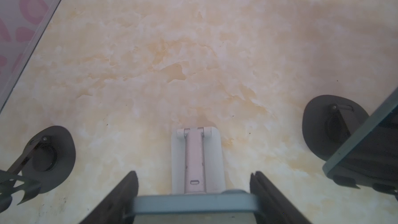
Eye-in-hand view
1. 80 millimetres forward along the gripper axis — would that still leave it short of the white folding stand at x=194, y=158?
No.
2. aim check on the white folding stand at x=194, y=158, tolerance 30 millimetres
No.
